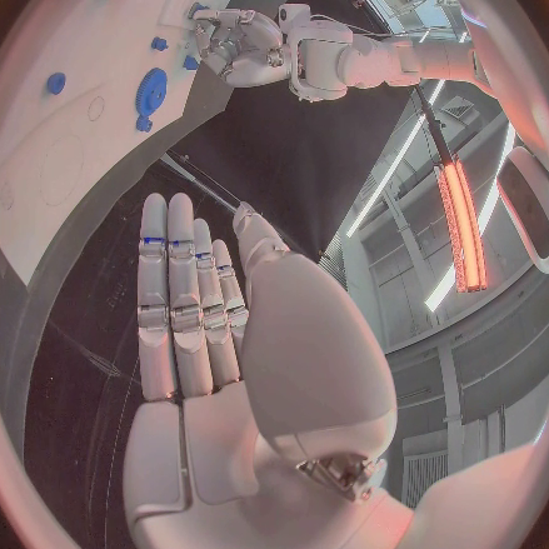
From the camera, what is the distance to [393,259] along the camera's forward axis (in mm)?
2327

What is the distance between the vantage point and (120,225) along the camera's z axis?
0.581 m

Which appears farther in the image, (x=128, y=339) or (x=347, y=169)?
(x=347, y=169)

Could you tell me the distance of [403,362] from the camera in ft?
5.052

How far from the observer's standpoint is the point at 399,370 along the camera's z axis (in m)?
1.586

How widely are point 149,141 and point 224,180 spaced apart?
872 millimetres

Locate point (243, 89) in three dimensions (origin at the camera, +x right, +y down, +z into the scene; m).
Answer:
(-0.185, -0.907, 0.783)

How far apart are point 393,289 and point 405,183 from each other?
1667mm

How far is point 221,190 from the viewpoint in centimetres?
104.8

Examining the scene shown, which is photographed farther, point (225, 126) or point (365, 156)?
point (365, 156)

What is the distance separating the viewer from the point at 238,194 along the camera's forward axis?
110.0 cm

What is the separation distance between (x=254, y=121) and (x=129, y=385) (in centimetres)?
131.2

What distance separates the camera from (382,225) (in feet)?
8.713

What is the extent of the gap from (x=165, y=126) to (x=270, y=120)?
0.888 m

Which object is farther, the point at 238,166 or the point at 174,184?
the point at 238,166

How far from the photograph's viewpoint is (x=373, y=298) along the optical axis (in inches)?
89.48

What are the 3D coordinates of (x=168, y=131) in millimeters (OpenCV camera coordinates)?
(-234, -255, 278)
